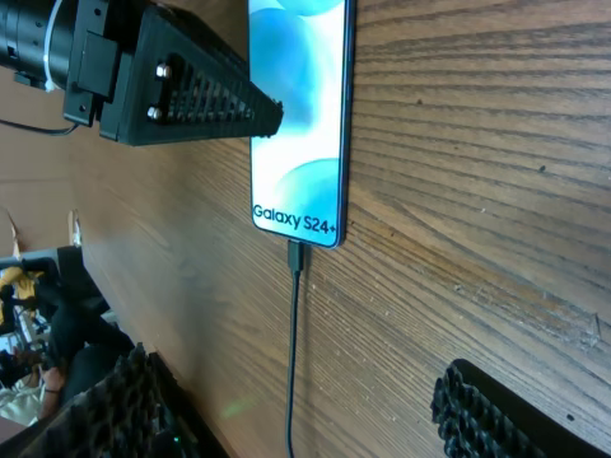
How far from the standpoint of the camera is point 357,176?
0.243 metres

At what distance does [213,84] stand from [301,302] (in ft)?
0.552

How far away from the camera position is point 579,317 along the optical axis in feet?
0.542

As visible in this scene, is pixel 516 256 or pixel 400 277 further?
pixel 400 277

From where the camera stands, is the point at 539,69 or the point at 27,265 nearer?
the point at 539,69

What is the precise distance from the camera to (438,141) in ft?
0.653

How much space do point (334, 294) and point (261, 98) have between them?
13.5 centimetres

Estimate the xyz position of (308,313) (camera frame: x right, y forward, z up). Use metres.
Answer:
(0.002, 0.304, -0.062)

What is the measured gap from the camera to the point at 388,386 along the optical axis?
255 mm

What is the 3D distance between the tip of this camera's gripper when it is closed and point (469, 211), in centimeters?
13.2

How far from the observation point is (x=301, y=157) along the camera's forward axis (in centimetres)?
26.5

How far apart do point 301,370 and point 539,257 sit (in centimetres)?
20.9

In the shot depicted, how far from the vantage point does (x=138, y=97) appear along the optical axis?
195 millimetres

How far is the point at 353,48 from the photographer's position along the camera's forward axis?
0.739 ft

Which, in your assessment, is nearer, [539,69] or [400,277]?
[539,69]

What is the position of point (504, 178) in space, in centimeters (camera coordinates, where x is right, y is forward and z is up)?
(8.7, 17.8, 2.2)

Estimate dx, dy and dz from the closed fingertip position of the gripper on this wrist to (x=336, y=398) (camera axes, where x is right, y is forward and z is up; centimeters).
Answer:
(2.2, 20.2, -8.8)

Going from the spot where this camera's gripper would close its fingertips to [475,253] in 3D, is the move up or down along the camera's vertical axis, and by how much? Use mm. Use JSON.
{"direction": "up", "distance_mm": 23}

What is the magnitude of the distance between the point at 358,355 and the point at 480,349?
8.9 centimetres

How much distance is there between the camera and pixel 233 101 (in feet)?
0.703

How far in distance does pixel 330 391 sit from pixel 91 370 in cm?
187.9

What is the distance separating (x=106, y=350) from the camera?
1.947 meters

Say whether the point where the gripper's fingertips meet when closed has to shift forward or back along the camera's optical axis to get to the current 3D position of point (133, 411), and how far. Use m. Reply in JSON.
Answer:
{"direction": "back", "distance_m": 0.018}

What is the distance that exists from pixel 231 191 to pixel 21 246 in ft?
2.203

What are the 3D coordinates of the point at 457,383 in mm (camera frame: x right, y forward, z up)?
(33, 89, -33)

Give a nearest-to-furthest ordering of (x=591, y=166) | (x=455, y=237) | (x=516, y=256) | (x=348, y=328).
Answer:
(x=591, y=166)
(x=516, y=256)
(x=455, y=237)
(x=348, y=328)

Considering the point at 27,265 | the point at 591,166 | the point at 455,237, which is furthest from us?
the point at 27,265
